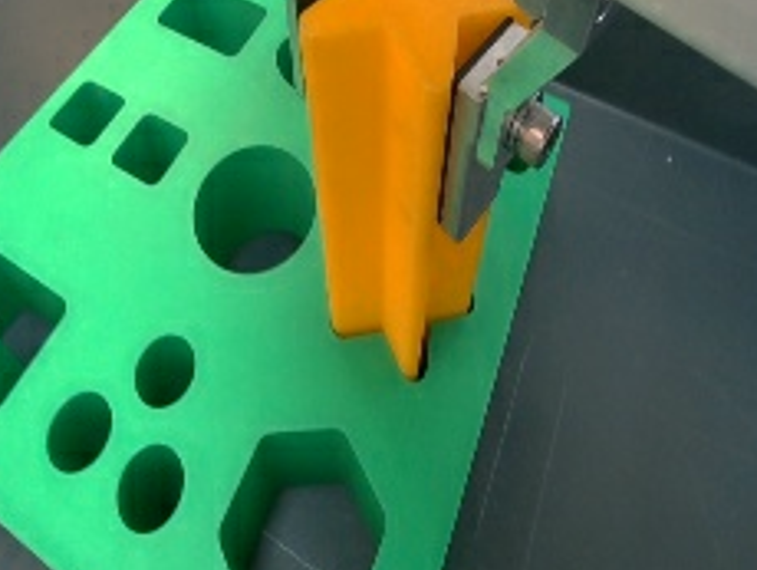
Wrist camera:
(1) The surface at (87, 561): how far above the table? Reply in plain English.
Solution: The surface at (87, 561) is 0.050 m above the table.
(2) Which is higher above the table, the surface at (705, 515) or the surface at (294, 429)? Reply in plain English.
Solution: Of the surface at (705, 515) and the surface at (294, 429), the surface at (294, 429) is higher.
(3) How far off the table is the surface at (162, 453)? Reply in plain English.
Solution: Measured up from the table, the surface at (162, 453) is at 0.045 m.
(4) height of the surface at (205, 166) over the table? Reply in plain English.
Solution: Relative to the table, the height of the surface at (205, 166) is 0.049 m.
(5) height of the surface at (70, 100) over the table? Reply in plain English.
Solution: Relative to the table, the height of the surface at (70, 100) is 0.048 m.
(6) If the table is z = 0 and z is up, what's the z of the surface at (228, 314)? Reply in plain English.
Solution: Relative to the table, the height of the surface at (228, 314) is 0.049 m.
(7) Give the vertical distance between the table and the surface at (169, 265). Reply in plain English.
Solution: Measured up from the table, the surface at (169, 265) is at 0.049 m.
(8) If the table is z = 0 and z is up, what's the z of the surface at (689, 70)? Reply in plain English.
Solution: The surface at (689, 70) is 0.031 m above the table.
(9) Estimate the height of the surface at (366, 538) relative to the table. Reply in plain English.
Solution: Measured up from the table, the surface at (366, 538) is at 0.000 m.
